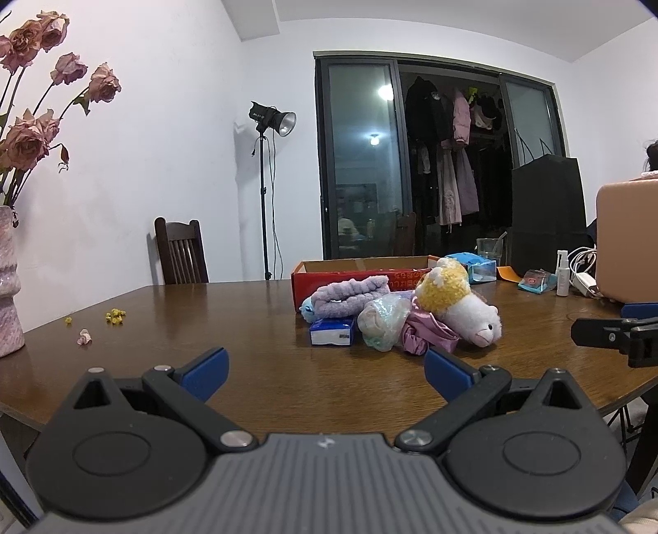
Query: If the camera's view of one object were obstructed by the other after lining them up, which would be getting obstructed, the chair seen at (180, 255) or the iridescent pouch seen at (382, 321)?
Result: the chair
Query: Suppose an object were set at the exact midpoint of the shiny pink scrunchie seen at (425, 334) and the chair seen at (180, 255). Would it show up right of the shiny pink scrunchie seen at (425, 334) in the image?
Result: no
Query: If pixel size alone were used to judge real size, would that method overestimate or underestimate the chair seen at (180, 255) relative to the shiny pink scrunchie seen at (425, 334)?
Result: underestimate
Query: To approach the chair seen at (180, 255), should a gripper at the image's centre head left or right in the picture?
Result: left
